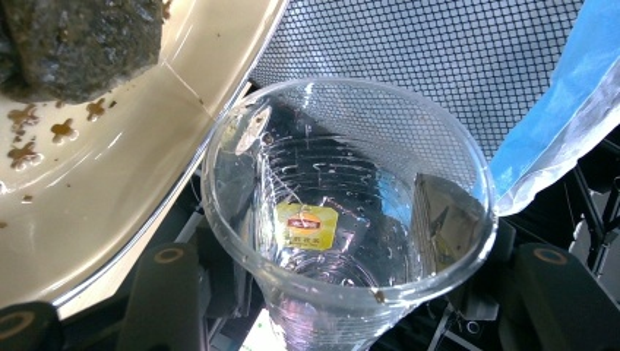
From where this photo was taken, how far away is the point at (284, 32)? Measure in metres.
approximately 0.208 m
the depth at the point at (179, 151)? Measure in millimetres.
approximately 112 mm
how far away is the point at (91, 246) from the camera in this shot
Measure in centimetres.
approximately 9.5 cm
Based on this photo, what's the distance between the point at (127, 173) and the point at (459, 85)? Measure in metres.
approximately 0.161 m
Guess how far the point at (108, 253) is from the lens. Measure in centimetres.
approximately 9.7 cm
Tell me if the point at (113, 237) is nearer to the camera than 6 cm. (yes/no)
no
